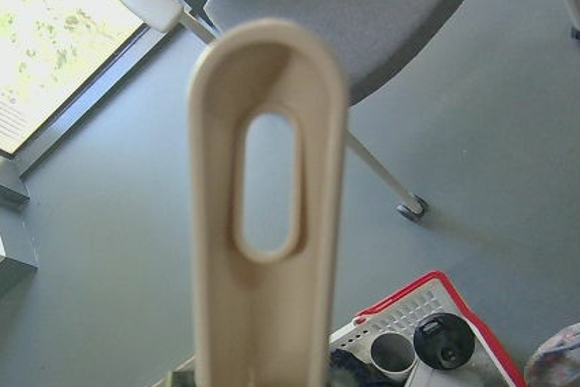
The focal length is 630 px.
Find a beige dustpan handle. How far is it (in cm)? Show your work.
Location: (264, 304)
Opposite edges: (194, 290), (330, 296)
Size in the image = sqrt((330 - 194)**2 + (296 - 290)**2) = 136 px
True size ~ 2.9 cm
Distance = focal length * true size / size in the image = 630 * 2.9 / 136 = 13.4 cm
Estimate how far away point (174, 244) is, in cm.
176.5
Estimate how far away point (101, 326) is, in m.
1.84
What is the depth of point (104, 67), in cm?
217.0
